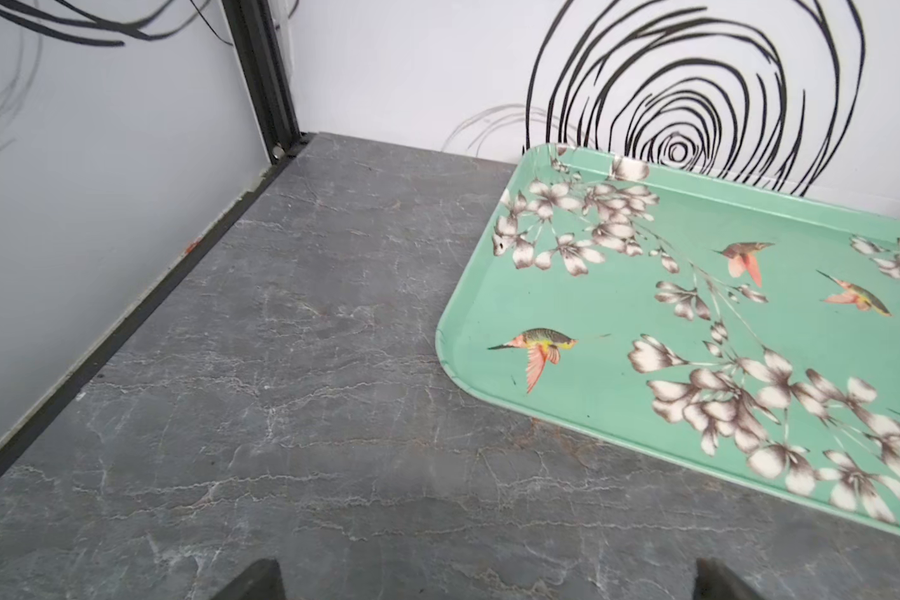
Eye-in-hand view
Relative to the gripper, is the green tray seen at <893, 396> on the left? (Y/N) N
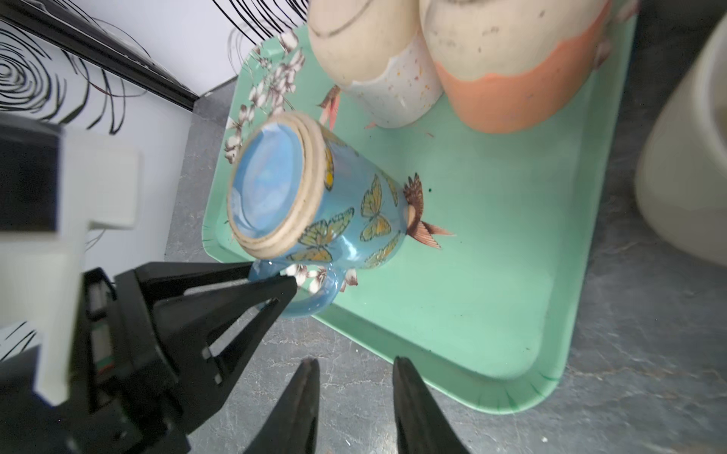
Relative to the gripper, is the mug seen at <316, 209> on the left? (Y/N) Y
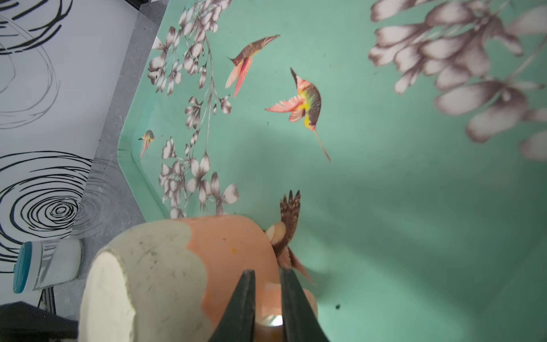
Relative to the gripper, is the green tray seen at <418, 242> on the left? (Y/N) N
